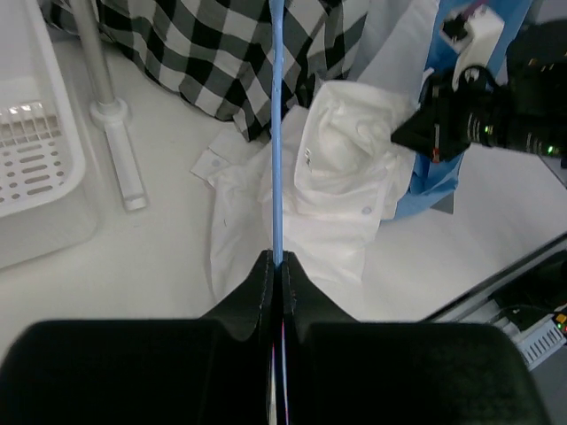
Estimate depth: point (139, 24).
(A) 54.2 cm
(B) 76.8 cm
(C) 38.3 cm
(A) 54.2 cm

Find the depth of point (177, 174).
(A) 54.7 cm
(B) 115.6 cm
(A) 54.7 cm

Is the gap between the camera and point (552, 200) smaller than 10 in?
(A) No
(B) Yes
(A) No

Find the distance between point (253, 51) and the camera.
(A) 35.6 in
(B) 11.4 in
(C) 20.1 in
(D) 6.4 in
(C) 20.1 in

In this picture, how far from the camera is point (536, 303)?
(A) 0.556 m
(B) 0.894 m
(A) 0.556 m

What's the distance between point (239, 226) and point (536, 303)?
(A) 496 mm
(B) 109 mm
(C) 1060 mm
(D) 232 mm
(A) 496 mm

